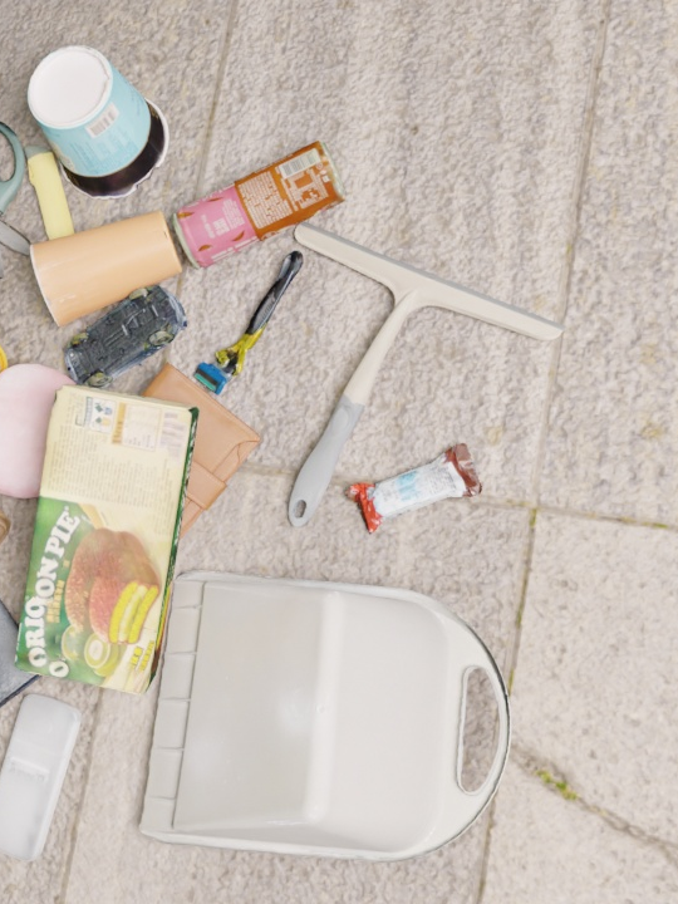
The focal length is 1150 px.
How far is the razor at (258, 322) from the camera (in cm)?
100.6
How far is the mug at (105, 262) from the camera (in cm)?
103.5
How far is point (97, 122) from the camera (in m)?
0.987
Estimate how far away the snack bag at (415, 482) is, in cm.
93.6
